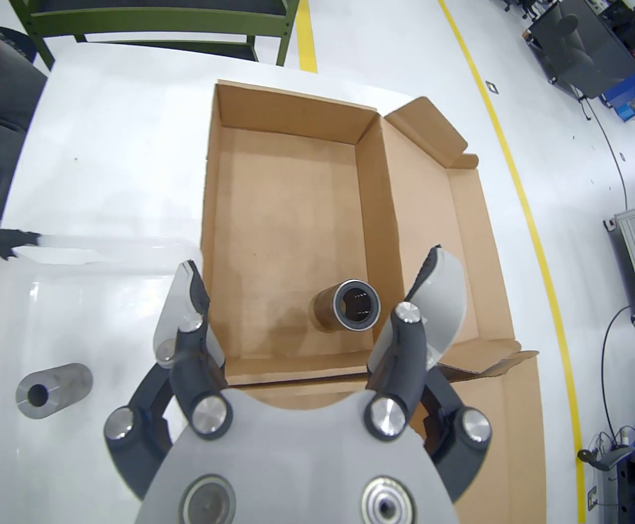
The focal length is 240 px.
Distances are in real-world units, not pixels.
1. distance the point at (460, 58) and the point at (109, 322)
255.5cm
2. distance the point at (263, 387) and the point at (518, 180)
203.2cm
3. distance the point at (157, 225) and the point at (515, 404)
57.4cm
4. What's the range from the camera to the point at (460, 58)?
169.4cm
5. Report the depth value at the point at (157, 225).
27.8cm
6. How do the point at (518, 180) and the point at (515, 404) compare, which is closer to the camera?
The point at (515, 404)
